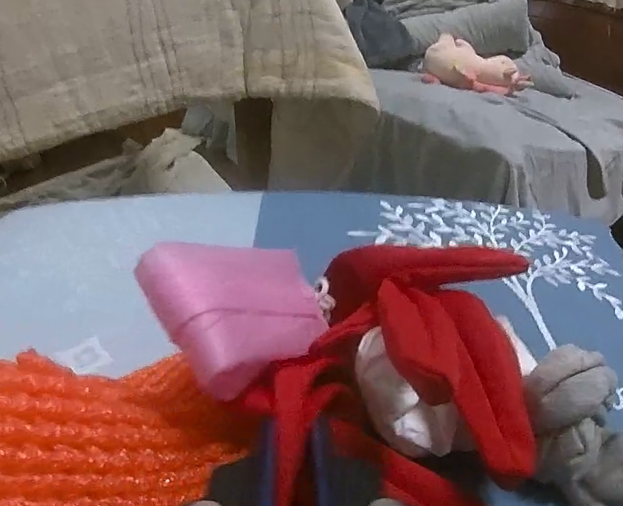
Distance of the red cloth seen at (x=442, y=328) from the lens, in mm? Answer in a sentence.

From the viewpoint of this photo, the red cloth seen at (x=442, y=328) is 138 millimetres away.

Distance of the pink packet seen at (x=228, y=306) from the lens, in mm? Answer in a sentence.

From the viewpoint of this photo, the pink packet seen at (x=228, y=306) is 115 millimetres away.

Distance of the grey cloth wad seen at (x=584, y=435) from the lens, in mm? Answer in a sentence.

From the viewpoint of this photo, the grey cloth wad seen at (x=584, y=435) is 125 millimetres away.

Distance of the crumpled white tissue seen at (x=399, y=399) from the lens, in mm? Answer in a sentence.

From the viewpoint of this photo, the crumpled white tissue seen at (x=399, y=399) is 135 millimetres away.

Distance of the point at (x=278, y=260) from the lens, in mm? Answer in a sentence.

From the viewpoint of this photo, the point at (x=278, y=260) is 149 millimetres away.

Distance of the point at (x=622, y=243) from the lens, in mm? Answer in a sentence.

From the viewpoint of this photo, the point at (x=622, y=243) is 1229 millimetres away.

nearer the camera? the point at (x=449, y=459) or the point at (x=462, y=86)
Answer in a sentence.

For the point at (x=449, y=459) versus the point at (x=462, y=86), closer to the camera is the point at (x=449, y=459).

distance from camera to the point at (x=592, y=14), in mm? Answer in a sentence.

From the lens, the point at (x=592, y=14) is about 1932 millimetres away.

